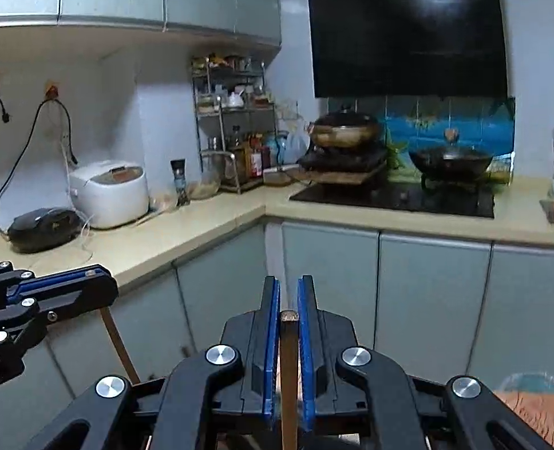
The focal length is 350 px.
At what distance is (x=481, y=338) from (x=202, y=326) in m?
0.920

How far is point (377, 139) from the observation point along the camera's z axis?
51.83 inches

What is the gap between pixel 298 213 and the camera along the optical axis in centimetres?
122.8

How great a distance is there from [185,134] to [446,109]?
1122 mm

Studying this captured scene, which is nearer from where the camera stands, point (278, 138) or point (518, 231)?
point (518, 231)

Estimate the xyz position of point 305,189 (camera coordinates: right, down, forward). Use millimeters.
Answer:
(116, -146, 1437)

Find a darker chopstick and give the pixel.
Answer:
[290,428]

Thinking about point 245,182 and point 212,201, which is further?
point 245,182

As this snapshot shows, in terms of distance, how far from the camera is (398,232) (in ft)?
3.468

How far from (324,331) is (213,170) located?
147.2 cm

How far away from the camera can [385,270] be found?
1.110 meters

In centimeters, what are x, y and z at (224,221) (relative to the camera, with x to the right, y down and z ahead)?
(-16.9, -1.1, 113.1)

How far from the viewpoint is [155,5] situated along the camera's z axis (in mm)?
971

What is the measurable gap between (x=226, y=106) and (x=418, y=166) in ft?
2.667

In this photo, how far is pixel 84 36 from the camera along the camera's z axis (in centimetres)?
89.7

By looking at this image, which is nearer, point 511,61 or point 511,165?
point 511,61

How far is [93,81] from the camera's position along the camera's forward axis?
1260 mm

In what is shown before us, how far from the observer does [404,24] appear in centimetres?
118.7
